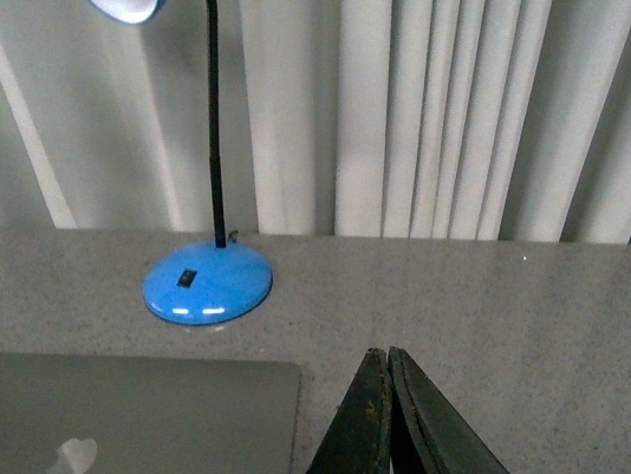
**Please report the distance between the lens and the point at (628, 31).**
460 mm

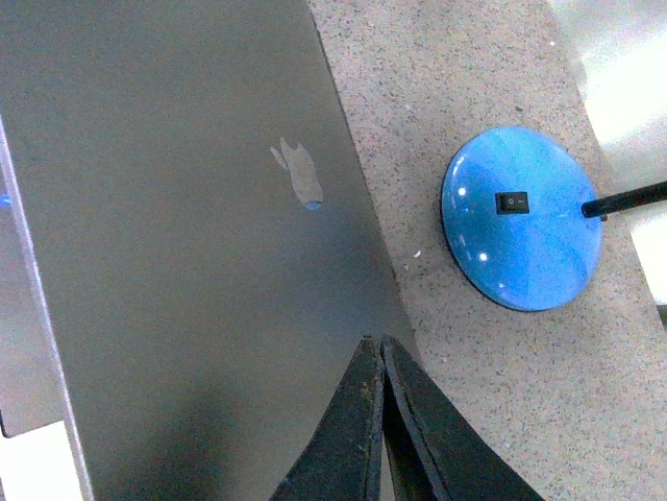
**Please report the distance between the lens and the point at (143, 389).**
96 mm

